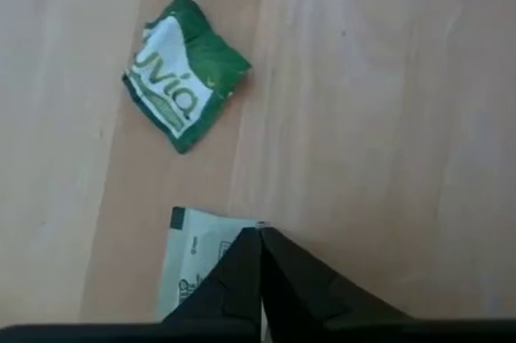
How wide should I open the fingers to get around the crumpled green packet at [184, 73]?
A. 0.5 centimetres B. 1.8 centimetres C. 3.3 centimetres D. 1.0 centimetres
C
What's the camera's distance to the crumpled green packet at [184, 73]?
A. 16.5 centimetres B. 11.3 centimetres
B
